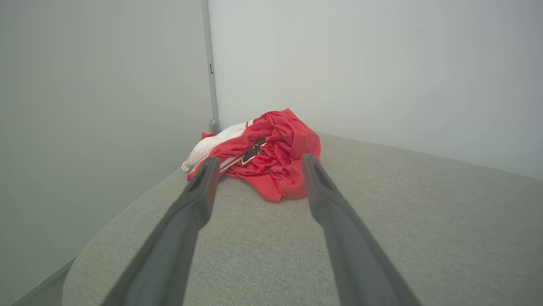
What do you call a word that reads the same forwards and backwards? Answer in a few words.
A palindrome
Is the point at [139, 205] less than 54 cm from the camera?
yes
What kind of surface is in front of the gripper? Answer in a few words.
A flat, light grey surface
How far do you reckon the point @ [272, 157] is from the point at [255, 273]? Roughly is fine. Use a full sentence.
Going straight from the point @ [272, 157] to the point at [255, 273] covers 16 cm.
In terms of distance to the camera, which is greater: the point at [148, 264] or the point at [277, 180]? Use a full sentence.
For the point at [148, 264] versus the point at [277, 180], the deeper object is the point at [277, 180].
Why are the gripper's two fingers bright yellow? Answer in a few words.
They aren't yellow; they're dark grey
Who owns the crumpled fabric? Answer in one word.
Unknown
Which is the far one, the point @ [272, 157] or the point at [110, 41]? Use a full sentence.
Out of the point @ [272, 157] and the point at [110, 41], the one further from the camera is the point at [110, 41].
